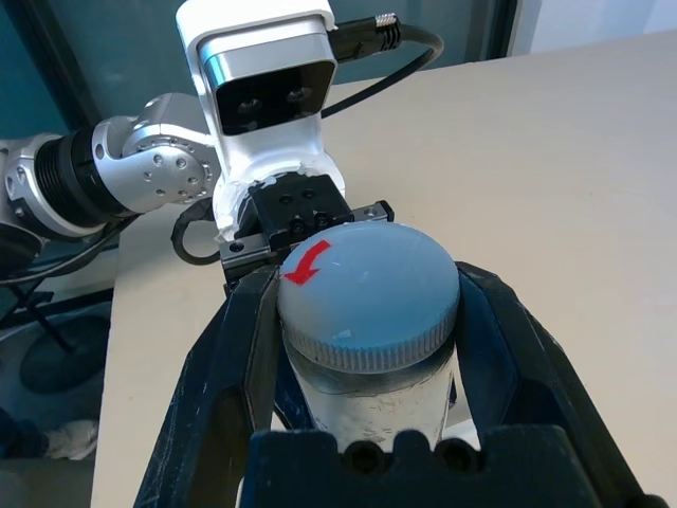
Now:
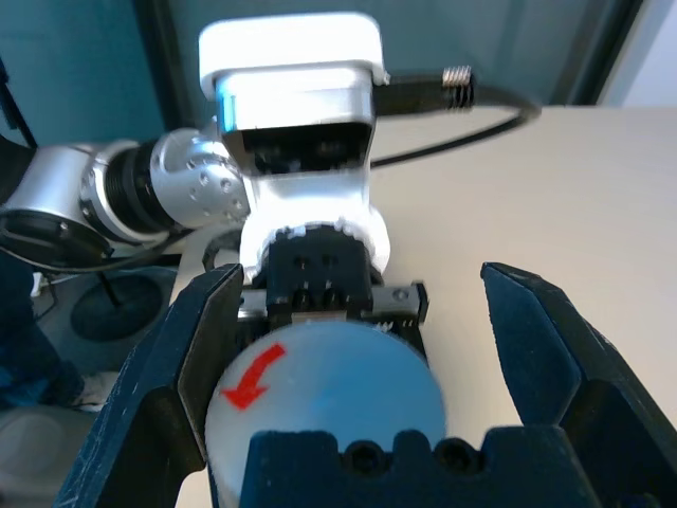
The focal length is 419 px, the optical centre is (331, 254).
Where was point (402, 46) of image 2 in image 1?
hidden
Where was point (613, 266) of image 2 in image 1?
[545, 197]
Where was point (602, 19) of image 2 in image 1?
out of view
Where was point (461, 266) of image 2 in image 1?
[411, 221]
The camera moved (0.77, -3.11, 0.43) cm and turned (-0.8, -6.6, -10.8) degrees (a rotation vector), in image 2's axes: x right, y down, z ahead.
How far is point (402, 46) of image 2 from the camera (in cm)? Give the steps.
In image 1: hidden, so can't triangulate
Depth ≈ 104.8 cm
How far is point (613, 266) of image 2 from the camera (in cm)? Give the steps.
In image 1: (545, 197)
Lens distortion: small
Without the rotation = (545, 197) rotated by (0.8, 6.6, 10.8) degrees = (618, 236)
Disparity in y = 236 - 266 = -30 px
Pixels from centre = 236 - 254 = -18 px
Depth = (focal length * move down - pixels from centre * move ahead) / disparity = (419 * (-3.11) - (-18) * 0.43) / (-30) = (-1303.09 - (-7.74)) / (-30) = -1295.35 / (-30) = 43.2 cm
